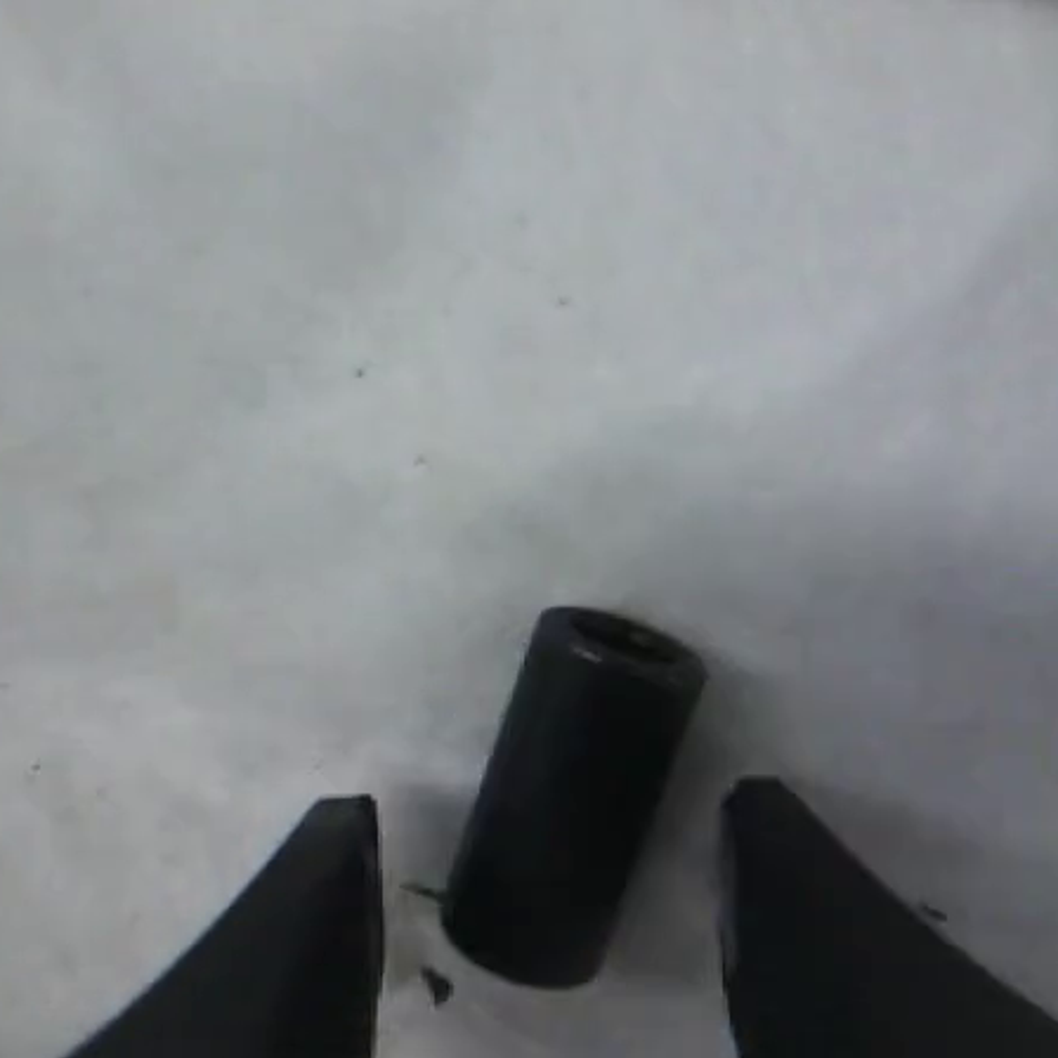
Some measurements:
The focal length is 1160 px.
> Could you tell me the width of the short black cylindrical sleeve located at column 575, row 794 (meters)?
approx. 0.018 meters
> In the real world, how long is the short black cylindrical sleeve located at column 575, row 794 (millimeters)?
approx. 38 millimeters
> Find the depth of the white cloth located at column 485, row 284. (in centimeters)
approx. 12.5 centimeters
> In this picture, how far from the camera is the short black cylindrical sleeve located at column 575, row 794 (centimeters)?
approx. 11.5 centimeters
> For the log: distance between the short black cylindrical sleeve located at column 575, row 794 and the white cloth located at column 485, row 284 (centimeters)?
approx. 5.4 centimeters
